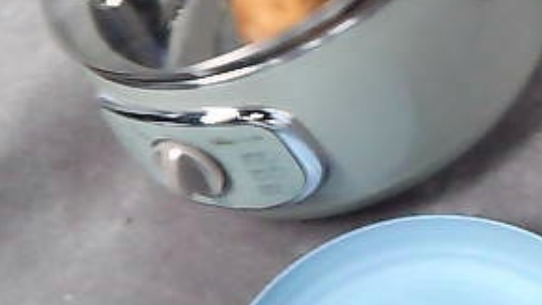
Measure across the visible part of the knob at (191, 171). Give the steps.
Actual size ~ 3.8 cm
Endpoints: (154, 153), (224, 188)
Size in the image = sqrt((224 - 154)**2 + (188 - 153)**2) = 78 px
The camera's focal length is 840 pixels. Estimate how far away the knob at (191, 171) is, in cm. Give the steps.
Distance = focal length * actual size / size in the image = 840 * 3.8 / 78 = 40.9 cm
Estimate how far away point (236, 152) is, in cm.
38.3
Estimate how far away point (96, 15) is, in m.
0.438
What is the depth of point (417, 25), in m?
0.346
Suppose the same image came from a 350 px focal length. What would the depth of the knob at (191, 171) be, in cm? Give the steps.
Distance = focal length * actual size / size in the image = 350 * 3.8 / 78 = 17.1 cm
